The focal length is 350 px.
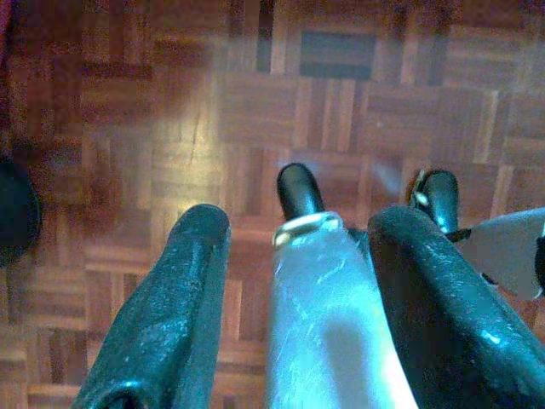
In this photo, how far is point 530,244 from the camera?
0.327 m

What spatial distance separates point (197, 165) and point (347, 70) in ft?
1.083

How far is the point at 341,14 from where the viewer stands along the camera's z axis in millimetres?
605

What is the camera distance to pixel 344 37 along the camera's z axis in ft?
2.011

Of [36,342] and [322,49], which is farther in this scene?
[36,342]

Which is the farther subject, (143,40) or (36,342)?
(36,342)

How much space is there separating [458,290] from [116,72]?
699 millimetres

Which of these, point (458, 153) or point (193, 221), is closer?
point (193, 221)

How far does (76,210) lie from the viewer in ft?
2.211

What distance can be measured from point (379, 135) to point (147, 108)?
43.5 centimetres

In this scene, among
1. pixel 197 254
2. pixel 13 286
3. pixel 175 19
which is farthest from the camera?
pixel 13 286

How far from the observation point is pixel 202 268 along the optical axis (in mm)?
67

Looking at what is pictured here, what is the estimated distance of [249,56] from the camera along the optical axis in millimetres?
618

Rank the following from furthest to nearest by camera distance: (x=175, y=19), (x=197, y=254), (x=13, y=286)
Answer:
(x=13, y=286)
(x=175, y=19)
(x=197, y=254)

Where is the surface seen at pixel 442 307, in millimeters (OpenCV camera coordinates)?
(30, 19, 62)

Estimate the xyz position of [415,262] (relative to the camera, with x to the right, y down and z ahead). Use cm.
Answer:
(3.0, 1.2, 7.3)

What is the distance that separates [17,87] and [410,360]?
0.796m

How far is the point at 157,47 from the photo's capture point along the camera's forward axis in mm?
615

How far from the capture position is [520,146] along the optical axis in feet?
2.085

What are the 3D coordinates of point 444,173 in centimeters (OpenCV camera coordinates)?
(32.0, -5.9, 64.0)

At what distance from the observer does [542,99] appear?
622 mm

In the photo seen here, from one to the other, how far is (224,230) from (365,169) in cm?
59.0
